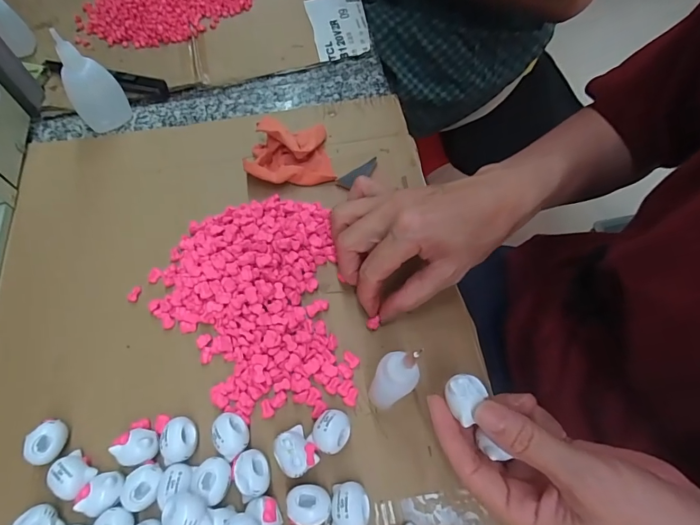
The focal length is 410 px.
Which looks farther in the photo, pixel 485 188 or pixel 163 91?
pixel 163 91

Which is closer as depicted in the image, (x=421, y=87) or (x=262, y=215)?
(x=262, y=215)

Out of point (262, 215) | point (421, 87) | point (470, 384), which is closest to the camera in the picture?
point (470, 384)

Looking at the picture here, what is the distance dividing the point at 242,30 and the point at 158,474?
0.432 metres

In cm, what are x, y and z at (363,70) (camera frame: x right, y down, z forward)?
(1.2, -19.9, 42.6)

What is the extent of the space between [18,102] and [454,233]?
414mm

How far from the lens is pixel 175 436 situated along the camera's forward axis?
0.245 metres

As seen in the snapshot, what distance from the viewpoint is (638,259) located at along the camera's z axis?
27.5 centimetres

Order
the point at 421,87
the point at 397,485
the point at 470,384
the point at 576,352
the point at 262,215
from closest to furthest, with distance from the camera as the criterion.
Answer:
the point at 470,384 → the point at 397,485 → the point at 262,215 → the point at 576,352 → the point at 421,87

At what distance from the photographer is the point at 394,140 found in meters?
0.372

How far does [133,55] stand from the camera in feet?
1.411

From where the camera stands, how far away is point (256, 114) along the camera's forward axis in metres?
0.391

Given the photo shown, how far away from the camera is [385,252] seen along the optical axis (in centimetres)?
26.0

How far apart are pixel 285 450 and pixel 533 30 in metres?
0.570

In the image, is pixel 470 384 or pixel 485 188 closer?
pixel 470 384

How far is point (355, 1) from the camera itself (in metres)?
0.466

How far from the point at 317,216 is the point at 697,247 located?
9.18 inches

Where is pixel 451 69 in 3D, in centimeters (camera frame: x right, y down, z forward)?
(13.3, -25.7, 55.7)

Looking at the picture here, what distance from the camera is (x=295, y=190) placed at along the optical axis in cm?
34.6

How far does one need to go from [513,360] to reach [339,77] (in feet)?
1.078

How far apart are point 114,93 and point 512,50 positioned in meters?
0.484

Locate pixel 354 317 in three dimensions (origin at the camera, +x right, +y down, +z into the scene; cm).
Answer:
(0.3, 4.0, 30.1)

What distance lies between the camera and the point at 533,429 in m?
0.217
